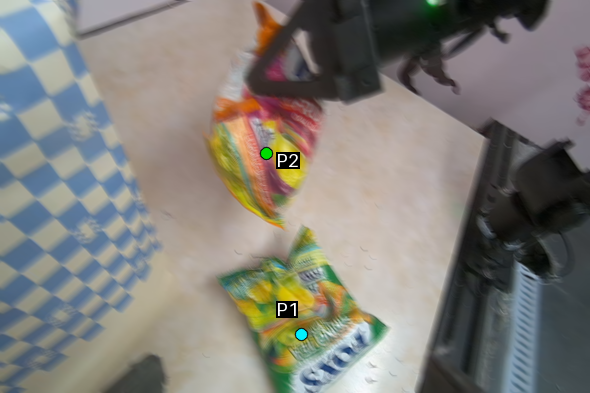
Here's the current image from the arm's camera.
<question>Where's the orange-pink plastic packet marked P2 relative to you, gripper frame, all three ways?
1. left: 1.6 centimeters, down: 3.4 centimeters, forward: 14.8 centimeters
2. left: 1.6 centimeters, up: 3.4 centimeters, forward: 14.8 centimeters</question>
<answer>2</answer>
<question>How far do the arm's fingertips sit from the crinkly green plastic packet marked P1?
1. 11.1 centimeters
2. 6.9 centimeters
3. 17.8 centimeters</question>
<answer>3</answer>
